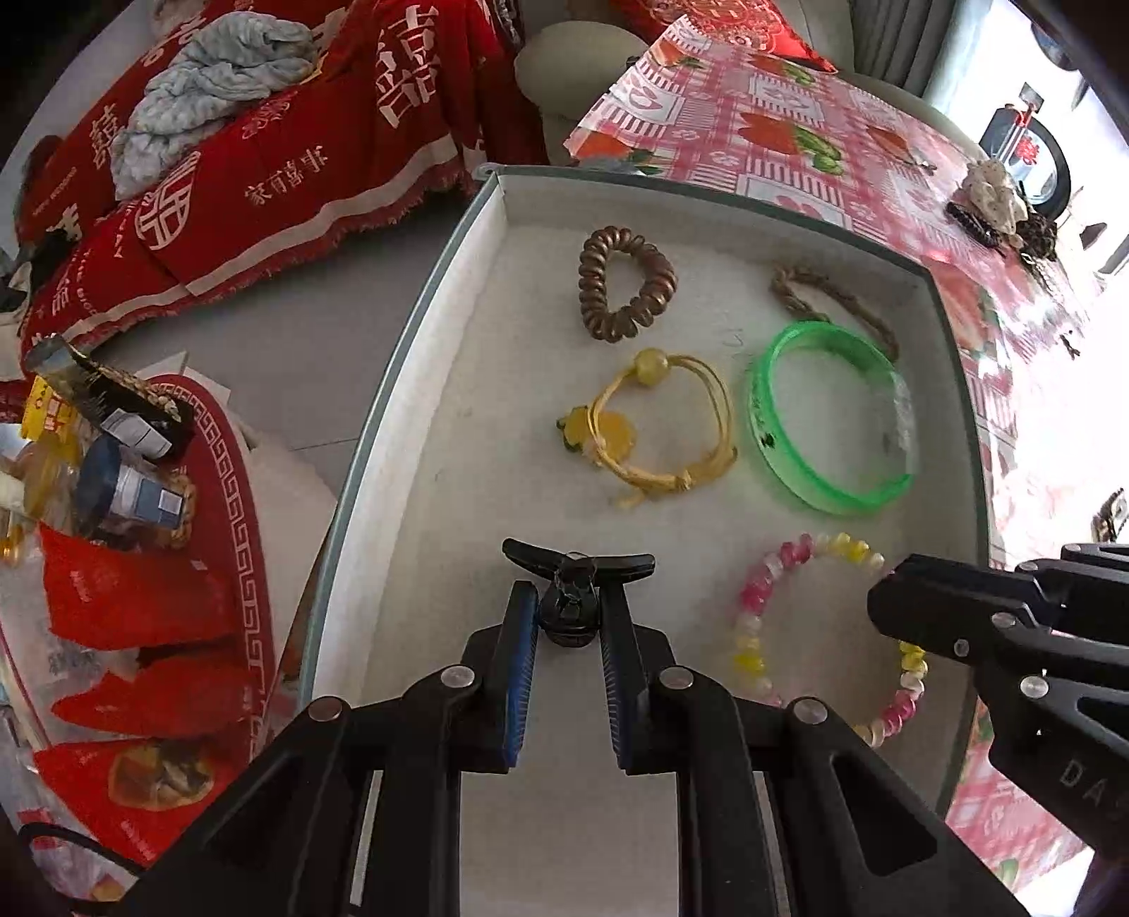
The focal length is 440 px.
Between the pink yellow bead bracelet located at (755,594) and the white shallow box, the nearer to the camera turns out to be the pink yellow bead bracelet.
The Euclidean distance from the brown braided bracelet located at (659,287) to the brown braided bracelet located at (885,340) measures 11.7 cm.
